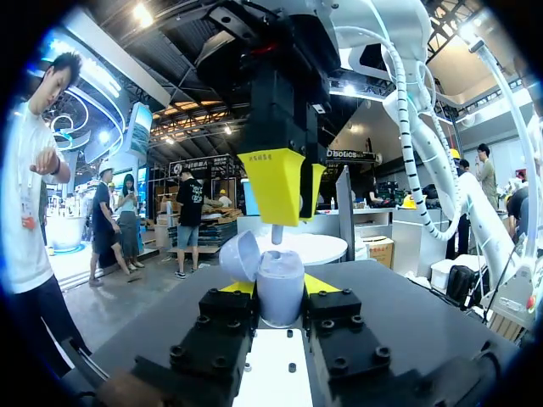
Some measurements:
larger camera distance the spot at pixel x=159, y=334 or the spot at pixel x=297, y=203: the spot at pixel x=159, y=334
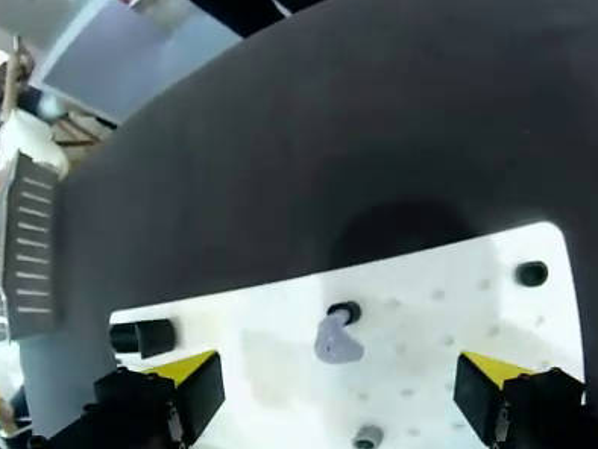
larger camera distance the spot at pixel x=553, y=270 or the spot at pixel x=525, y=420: the spot at pixel x=553, y=270
